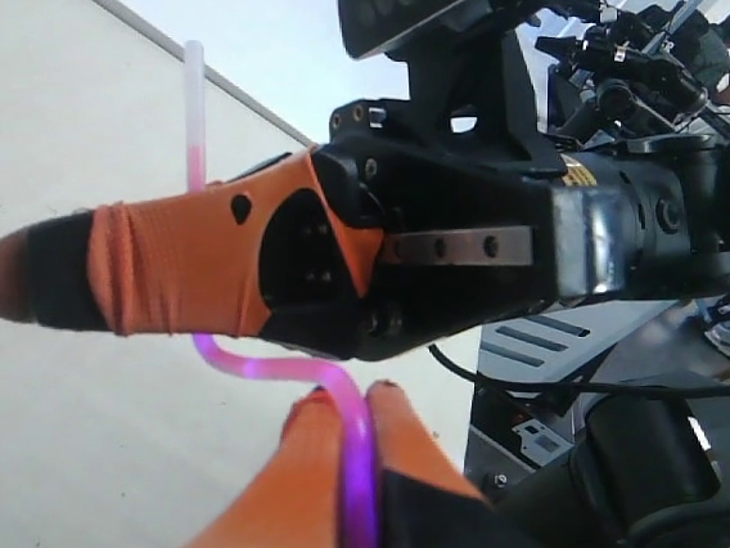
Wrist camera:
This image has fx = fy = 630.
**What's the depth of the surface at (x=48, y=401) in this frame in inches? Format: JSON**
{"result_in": 13.7}

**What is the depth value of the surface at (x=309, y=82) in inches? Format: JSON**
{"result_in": 28.9}

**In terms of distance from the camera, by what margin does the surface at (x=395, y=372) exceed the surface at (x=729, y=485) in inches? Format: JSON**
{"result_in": 7.4}

